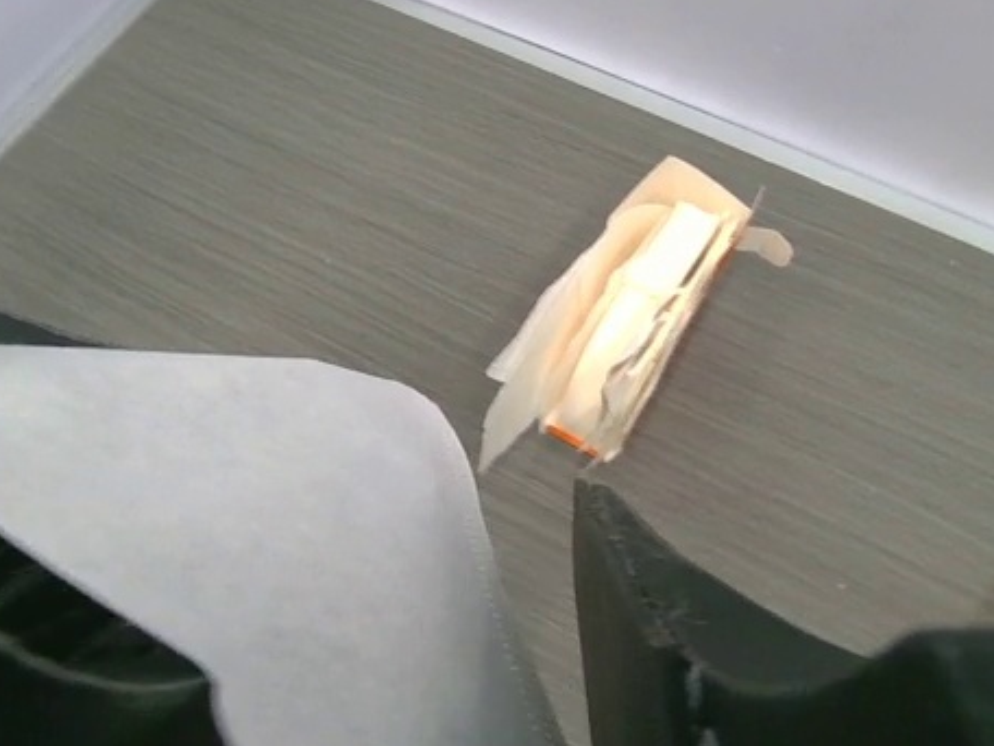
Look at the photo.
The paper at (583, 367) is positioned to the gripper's right.
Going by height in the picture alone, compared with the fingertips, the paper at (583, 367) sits higher.
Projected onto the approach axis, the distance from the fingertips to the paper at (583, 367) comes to 24.3 centimetres.
